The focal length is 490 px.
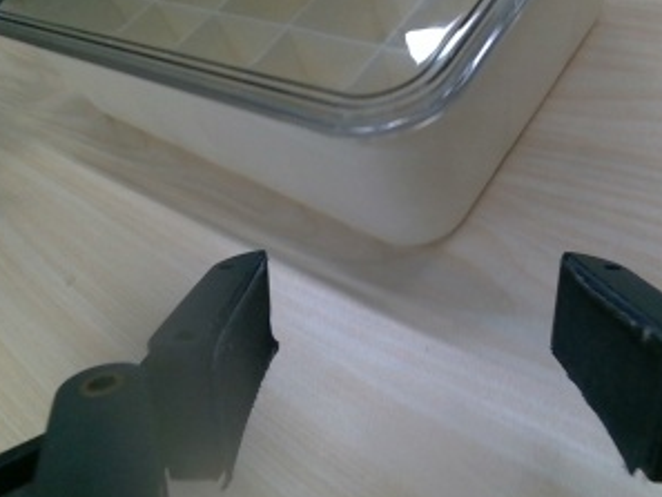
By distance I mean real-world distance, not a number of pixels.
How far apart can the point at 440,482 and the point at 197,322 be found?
11.7 centimetres

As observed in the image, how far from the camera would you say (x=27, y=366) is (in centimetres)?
24.6

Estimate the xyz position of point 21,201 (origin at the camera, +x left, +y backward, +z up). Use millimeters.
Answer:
(196, -323, 30)

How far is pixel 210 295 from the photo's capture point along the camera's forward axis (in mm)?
86

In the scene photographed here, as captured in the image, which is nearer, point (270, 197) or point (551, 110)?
point (551, 110)

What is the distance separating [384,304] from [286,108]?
8.6cm

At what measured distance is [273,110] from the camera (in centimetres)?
16.1

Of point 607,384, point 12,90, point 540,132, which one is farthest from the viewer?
point 12,90

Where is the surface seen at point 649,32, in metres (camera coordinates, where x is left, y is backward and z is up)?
(-0.156, -0.225, 0.106)

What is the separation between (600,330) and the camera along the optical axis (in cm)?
8.1

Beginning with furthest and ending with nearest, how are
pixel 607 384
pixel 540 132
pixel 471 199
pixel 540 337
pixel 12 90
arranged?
1. pixel 12 90
2. pixel 540 132
3. pixel 471 199
4. pixel 540 337
5. pixel 607 384

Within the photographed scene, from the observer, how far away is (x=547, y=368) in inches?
6.39

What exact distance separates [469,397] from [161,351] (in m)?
0.126

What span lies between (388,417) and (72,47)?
0.207 m

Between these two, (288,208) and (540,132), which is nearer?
(540,132)

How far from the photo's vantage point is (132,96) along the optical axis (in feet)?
0.849

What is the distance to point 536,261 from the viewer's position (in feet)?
0.603

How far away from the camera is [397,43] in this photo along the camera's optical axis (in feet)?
0.685

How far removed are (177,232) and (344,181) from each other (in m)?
0.118

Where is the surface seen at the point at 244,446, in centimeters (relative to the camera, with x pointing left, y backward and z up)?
(3.3, -18.6, -7.6)

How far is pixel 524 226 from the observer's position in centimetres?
19.3

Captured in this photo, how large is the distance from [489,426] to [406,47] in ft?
0.523

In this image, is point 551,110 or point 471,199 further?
point 551,110
